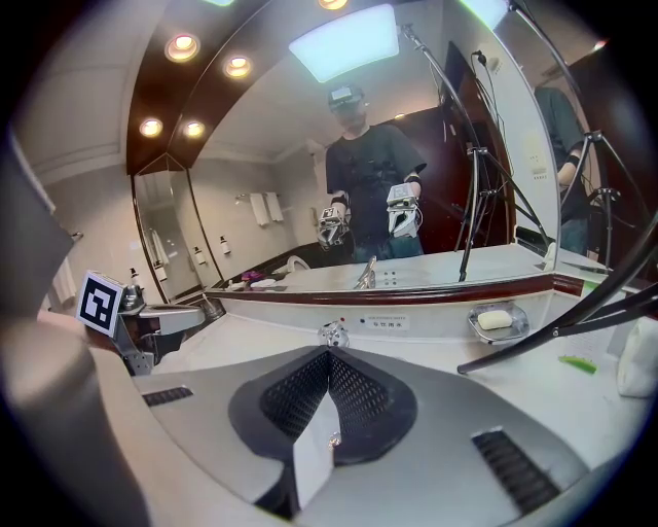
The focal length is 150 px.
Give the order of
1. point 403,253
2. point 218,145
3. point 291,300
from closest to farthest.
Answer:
1. point 291,300
2. point 403,253
3. point 218,145

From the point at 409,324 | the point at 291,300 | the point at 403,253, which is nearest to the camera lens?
the point at 409,324

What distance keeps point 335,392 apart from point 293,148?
2282 millimetres

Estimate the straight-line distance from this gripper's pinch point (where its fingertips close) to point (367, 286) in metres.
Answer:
0.346

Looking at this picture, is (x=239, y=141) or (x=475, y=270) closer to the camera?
(x=475, y=270)

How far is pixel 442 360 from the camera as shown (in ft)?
0.763

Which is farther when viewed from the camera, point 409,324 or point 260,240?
point 260,240

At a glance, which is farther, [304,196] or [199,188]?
[304,196]

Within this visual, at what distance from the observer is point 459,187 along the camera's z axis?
1.043 metres

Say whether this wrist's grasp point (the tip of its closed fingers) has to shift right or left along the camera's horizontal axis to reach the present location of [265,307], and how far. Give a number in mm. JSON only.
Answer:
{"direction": "left", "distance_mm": 224}

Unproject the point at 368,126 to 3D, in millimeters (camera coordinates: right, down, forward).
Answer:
(203, -741, 647)

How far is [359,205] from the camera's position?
816mm

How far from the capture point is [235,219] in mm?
1395

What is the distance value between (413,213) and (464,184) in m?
1.187

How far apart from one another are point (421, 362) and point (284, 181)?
2.226 metres

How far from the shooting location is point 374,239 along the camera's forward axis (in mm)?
858

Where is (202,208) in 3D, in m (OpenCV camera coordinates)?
(-1.144, -0.515, 1.112)

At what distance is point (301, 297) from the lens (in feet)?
1.358

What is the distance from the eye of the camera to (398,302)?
0.291m

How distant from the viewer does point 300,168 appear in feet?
5.725

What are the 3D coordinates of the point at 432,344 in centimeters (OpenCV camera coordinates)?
(21.8, 16.7, 27.7)

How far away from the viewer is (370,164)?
0.709m

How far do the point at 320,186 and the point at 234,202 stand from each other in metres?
0.980

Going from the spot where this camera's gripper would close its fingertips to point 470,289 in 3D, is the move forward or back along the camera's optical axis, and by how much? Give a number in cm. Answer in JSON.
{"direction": "forward", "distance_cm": 11.4}

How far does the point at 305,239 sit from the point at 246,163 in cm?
121.0

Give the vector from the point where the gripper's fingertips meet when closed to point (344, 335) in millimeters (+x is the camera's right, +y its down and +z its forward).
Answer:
(34, 75, 168)

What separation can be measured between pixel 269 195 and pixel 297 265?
2.977 ft
